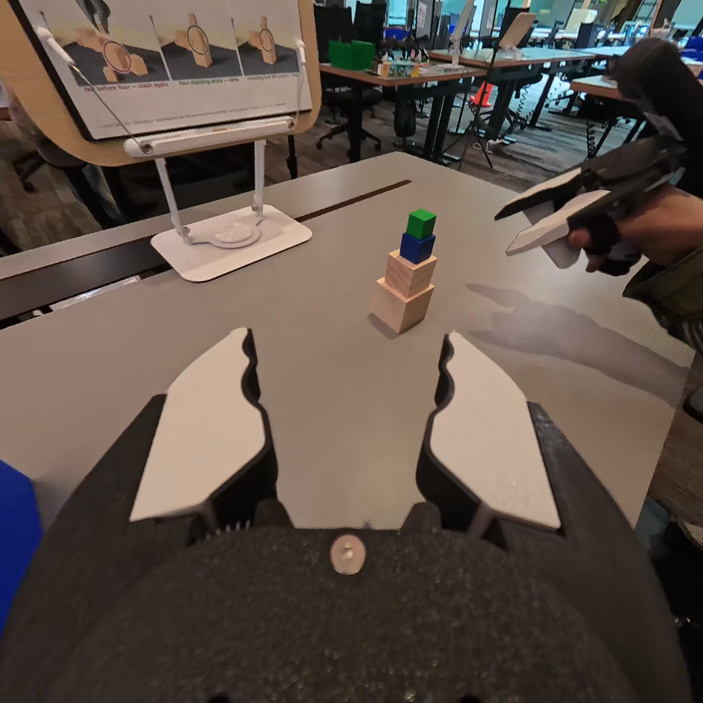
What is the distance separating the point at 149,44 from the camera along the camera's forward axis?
29.3 centimetres

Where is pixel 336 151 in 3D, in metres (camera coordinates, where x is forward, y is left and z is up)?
(3.109, 0.160, 2.105)

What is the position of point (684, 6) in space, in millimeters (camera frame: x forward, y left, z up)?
(3407, -3847, 3982)

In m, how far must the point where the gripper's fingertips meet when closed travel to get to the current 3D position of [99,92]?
0.368

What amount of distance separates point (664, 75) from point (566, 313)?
0.252m

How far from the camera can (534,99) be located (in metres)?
4.580

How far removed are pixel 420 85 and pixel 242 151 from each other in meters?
1.875

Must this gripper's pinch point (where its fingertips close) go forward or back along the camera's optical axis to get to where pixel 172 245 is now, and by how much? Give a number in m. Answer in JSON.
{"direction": "forward", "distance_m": 0.326}

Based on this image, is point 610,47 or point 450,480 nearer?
point 450,480

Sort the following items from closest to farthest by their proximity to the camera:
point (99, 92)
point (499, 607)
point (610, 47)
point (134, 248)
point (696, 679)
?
point (499, 607) → point (696, 679) → point (99, 92) → point (134, 248) → point (610, 47)

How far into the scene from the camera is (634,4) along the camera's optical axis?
3.939 m

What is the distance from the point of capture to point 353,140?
7.871 ft

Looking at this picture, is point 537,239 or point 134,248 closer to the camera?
point 537,239

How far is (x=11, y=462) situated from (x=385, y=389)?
0.334 meters

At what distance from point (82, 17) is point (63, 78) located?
53 millimetres

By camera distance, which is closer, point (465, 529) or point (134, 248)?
point (465, 529)

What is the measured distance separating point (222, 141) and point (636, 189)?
0.432 metres

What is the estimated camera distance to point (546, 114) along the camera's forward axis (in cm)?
468.3

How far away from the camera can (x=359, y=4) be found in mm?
3208

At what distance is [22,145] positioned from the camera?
9.199 ft

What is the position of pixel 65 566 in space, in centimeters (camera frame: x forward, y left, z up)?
(5.0, 4.9, -3.7)

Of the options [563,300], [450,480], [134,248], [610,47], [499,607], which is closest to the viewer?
[499,607]

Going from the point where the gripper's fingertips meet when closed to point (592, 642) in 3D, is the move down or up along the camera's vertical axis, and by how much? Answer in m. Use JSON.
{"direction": "down", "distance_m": 0.051}

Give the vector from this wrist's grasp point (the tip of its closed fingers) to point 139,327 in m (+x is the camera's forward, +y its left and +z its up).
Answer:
(0.213, 0.255, 0.019)

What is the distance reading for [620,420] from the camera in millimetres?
305

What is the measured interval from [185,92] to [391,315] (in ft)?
1.111

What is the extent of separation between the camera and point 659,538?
31.1 centimetres
